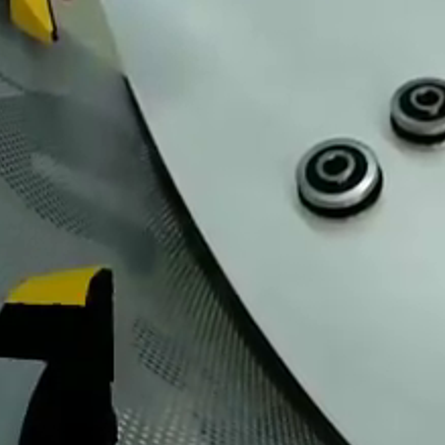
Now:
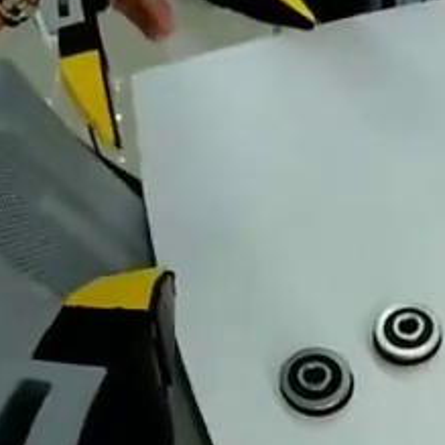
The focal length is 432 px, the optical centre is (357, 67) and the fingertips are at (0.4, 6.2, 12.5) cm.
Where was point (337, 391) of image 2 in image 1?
[363, 181]
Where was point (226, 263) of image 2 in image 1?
[215, 99]
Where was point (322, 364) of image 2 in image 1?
[342, 153]
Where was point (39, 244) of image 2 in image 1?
[8, 143]
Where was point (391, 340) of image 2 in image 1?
[411, 115]
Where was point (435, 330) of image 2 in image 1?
out of view
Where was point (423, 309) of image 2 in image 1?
[440, 82]
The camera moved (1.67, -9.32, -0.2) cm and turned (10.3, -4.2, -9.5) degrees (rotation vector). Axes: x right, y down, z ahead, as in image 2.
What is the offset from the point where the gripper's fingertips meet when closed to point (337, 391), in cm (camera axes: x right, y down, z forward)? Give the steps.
Match in image 1: (363, 181)
Lens distortion: too large to triangulate
Estimated depth ≈ 19.4 cm
Right of the camera ≈ -1.1 cm
Down from the camera ≈ 18.4 cm
From the fingertips = (right, down, depth) - fingertips = (-1.1, 18.4, 19.4) - (0.4, 6.2, 12.5) = (-1.5, 12.2, 6.9) cm
Between the fingers? no
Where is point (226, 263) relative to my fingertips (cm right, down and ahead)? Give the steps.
Match in image 1: (215, 99)
Lens distortion: too large to triangulate
Estimated depth ≈ 30.0 cm
Right of the camera ≈ -10.2 cm
Down from the camera ≈ 15.2 cm
From the fingertips = (right, down, depth) - fingertips = (-10.2, 15.2, 30.0) - (0.4, 6.2, 12.5) = (-10.6, 9.0, 17.5) cm
Between the fingers? no
